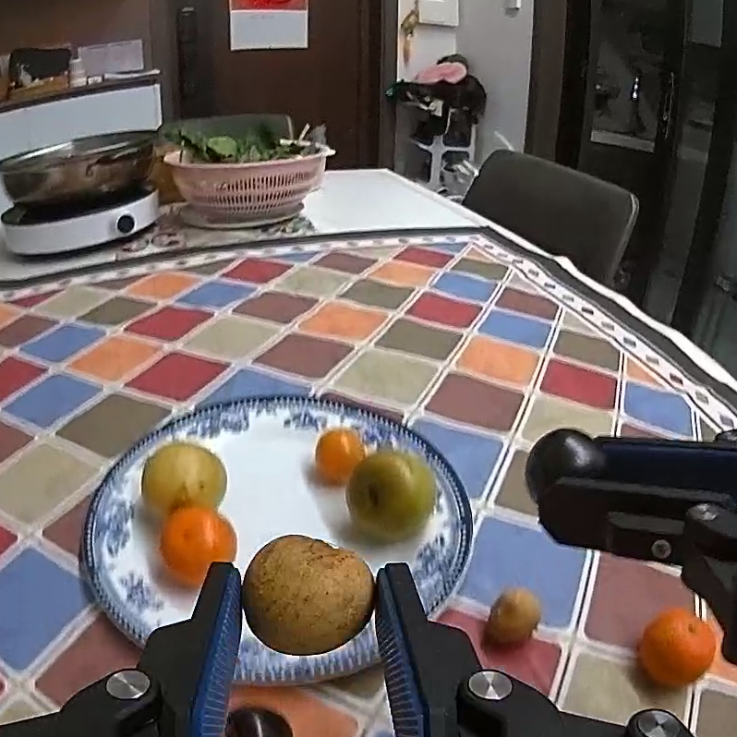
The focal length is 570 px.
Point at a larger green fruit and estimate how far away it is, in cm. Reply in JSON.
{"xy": [391, 494], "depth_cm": 28.6}
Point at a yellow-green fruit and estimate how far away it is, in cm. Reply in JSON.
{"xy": [183, 476], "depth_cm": 29.4}
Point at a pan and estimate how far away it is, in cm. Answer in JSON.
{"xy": [79, 184], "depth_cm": 67.4}
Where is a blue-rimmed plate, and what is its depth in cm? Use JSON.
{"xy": [121, 519], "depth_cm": 31.1}
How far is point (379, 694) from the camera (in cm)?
23.6
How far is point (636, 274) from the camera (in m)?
1.563
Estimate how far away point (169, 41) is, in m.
1.741
